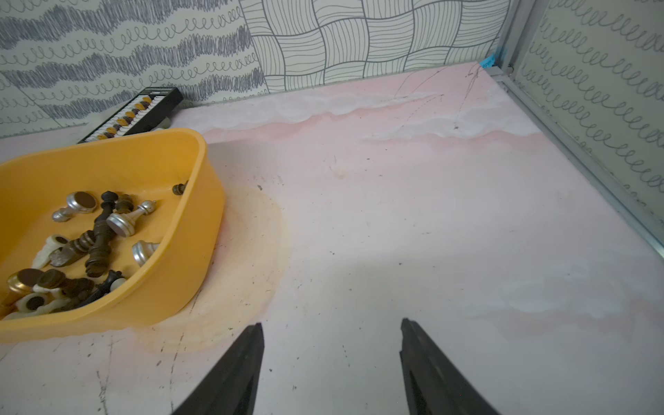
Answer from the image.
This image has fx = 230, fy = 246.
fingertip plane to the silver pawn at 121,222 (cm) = 12.6
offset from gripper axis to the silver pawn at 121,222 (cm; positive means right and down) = [-20.0, 2.7]
